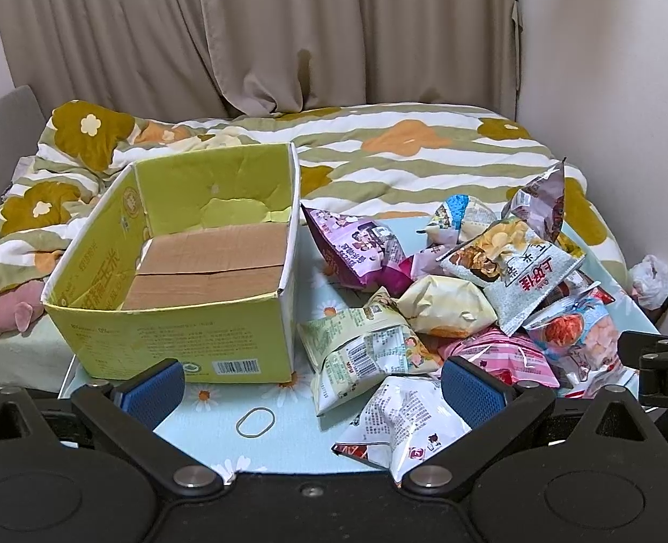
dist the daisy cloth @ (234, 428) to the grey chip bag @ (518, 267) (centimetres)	30.8
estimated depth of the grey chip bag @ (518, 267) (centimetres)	34.5
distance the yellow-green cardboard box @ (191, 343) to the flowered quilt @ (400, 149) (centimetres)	97.8
